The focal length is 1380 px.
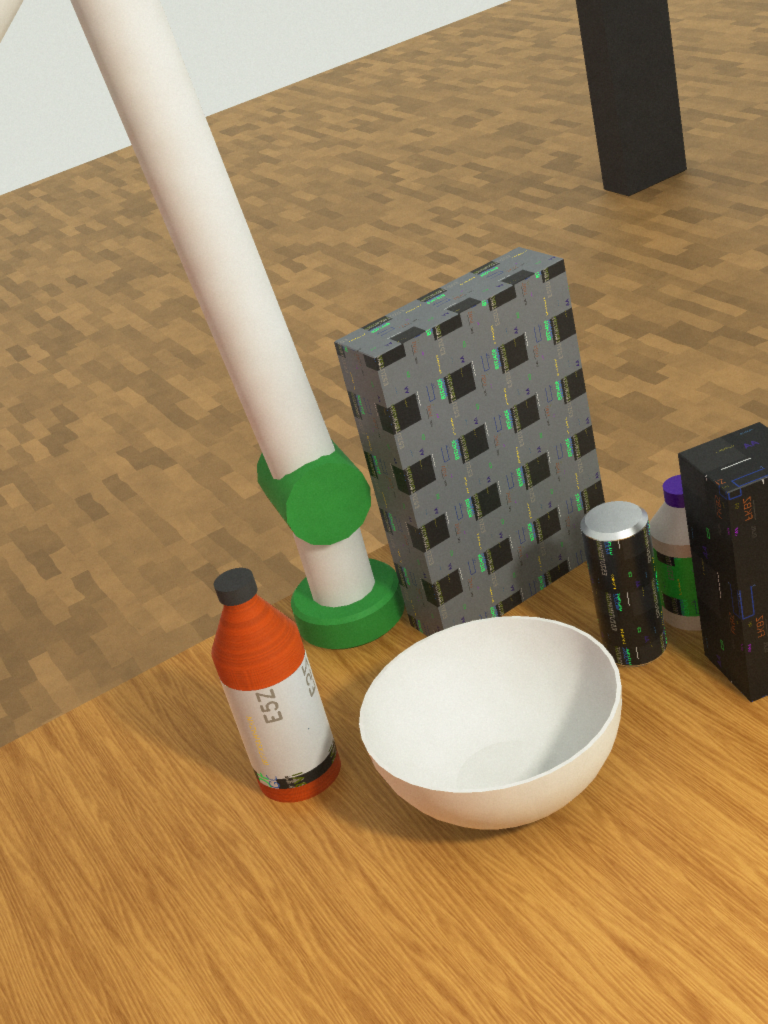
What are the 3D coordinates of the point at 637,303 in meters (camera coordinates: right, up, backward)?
(0.586, 0.482, -3.200)

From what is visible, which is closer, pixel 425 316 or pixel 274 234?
pixel 425 316

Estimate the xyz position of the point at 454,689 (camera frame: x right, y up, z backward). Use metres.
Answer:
(0.056, -0.142, -1.107)

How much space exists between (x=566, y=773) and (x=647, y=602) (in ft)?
0.684

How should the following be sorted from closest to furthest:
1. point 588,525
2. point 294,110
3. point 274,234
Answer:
point 588,525, point 274,234, point 294,110

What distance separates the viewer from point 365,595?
1.249 meters

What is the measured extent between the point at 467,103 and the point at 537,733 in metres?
4.130

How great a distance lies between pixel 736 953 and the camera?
88.0 cm

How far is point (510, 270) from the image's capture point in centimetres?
114.6

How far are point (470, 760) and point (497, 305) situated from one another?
1.193 ft

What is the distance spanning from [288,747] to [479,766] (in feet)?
0.488

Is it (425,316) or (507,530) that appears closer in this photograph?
(425,316)

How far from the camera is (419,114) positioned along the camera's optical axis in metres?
4.903

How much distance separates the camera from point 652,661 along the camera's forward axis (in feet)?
3.710

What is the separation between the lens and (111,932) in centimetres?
101.8

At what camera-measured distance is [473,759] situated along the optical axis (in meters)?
1.081

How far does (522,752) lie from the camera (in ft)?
3.527
